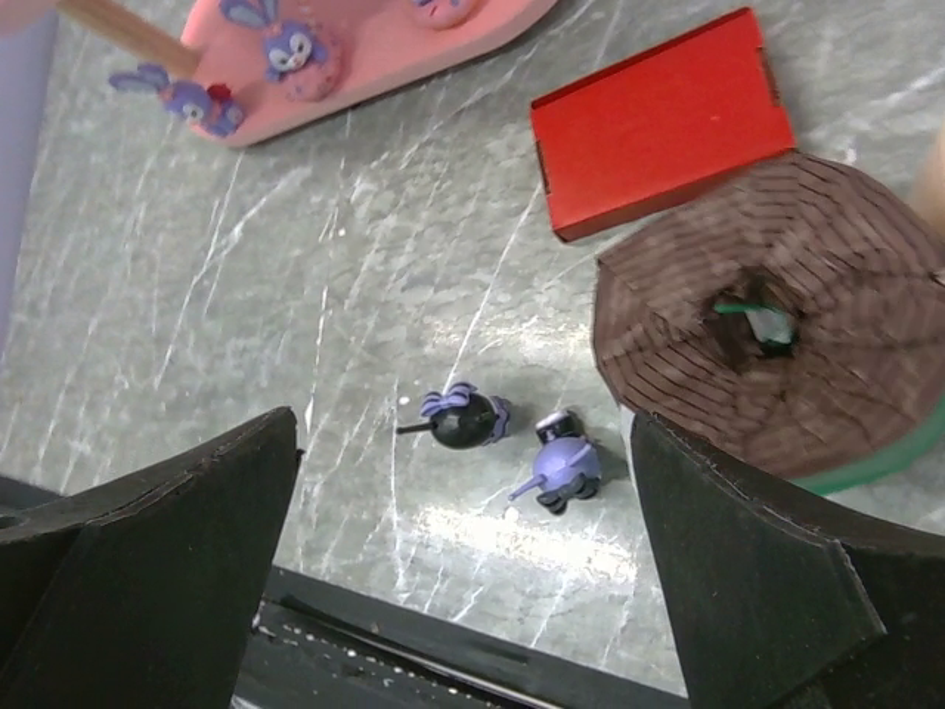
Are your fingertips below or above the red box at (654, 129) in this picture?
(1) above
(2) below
2
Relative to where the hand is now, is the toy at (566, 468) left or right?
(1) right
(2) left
1
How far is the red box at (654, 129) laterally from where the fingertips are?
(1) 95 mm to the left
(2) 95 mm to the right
2
